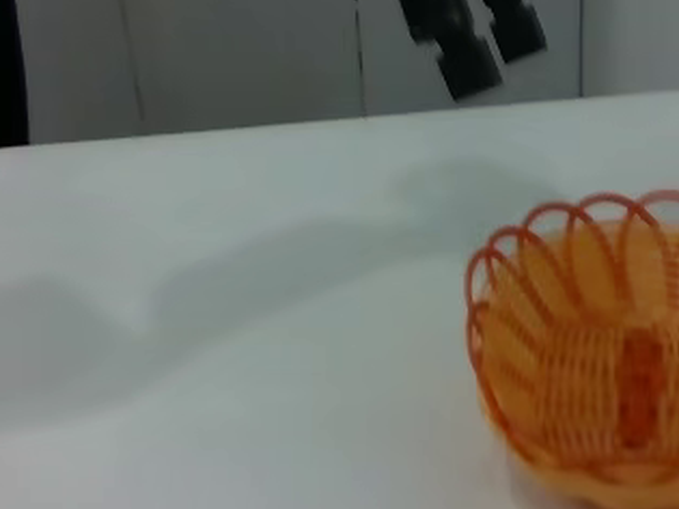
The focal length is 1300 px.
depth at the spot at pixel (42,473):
19.6 inches
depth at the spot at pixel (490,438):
19.8 inches
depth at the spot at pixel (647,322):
21.8 inches
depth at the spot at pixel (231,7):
73.9 inches
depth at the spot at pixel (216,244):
25.8 inches
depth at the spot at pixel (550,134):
29.9 inches
